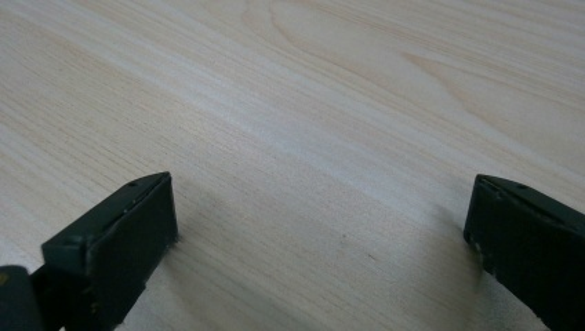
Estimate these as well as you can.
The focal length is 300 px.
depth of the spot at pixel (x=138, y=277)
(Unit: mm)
Roughly 68 mm.

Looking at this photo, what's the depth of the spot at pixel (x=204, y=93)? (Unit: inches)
It's about 4.9 in away.

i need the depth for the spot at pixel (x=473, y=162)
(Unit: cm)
Roughly 10.9 cm.

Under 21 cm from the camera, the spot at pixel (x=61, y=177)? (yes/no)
yes

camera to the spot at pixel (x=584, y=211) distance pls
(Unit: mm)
About 101 mm from the camera.

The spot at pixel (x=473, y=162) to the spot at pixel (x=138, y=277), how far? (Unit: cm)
Around 11.3 cm, point to point.

